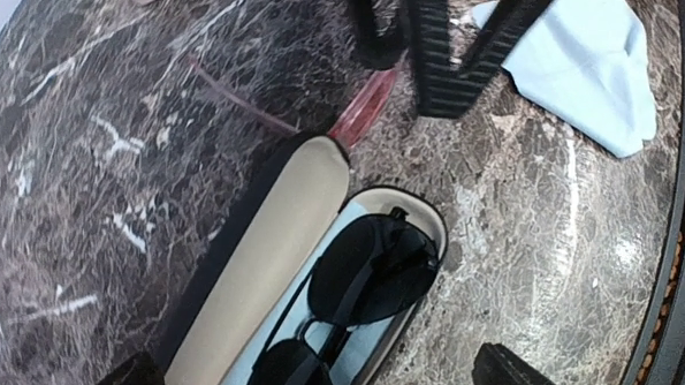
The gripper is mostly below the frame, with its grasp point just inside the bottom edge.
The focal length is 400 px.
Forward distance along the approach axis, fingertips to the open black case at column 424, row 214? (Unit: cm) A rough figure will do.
10 cm from the fingertips.
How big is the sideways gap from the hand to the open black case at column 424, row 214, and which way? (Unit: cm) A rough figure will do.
It comes to 5 cm right.
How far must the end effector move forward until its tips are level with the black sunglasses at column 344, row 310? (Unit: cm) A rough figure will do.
About 7 cm, forward only.
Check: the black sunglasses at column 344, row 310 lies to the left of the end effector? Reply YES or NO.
NO
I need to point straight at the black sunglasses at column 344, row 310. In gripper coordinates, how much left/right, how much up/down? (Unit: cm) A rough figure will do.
Move 1 cm right and 5 cm down.
